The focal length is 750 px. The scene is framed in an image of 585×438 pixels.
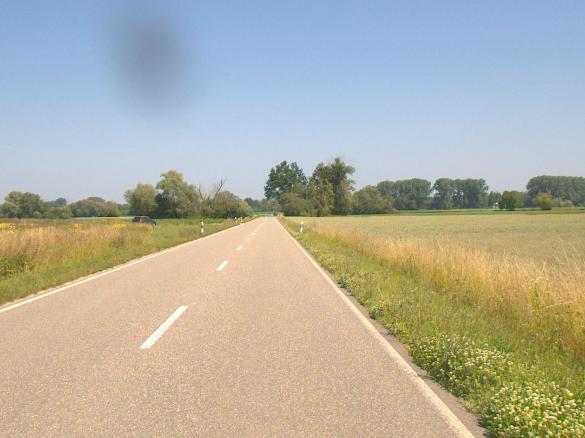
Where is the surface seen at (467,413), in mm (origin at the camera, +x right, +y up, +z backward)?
(1367, -1445, -5873)

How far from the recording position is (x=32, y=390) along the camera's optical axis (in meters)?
6.51

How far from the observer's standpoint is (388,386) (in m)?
6.80

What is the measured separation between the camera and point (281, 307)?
1229cm

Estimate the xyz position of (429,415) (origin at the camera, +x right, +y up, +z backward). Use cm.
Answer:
(105, -144, -575)

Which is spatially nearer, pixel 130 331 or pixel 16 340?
pixel 16 340

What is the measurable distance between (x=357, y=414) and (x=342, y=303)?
285 inches

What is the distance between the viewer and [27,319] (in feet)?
35.9

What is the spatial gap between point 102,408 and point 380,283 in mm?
9766

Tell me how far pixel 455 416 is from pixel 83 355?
13.7ft

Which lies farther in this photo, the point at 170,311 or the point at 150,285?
the point at 150,285

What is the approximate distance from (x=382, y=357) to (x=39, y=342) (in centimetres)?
409

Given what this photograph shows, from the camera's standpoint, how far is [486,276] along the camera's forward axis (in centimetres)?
1330

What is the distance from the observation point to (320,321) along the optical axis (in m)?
10.8

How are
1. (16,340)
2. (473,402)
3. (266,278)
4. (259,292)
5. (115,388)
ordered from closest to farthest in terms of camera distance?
(473,402) < (115,388) < (16,340) < (259,292) < (266,278)

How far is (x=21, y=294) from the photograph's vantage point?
1378 centimetres

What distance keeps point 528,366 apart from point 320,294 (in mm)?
7805

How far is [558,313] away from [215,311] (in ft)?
17.3

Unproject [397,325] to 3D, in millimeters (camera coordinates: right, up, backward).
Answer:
(1401, -1356, -10039)

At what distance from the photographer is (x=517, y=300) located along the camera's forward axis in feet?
35.4

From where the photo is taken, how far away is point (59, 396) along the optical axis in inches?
249

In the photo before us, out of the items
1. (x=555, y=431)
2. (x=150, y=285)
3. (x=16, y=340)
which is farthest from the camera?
(x=150, y=285)
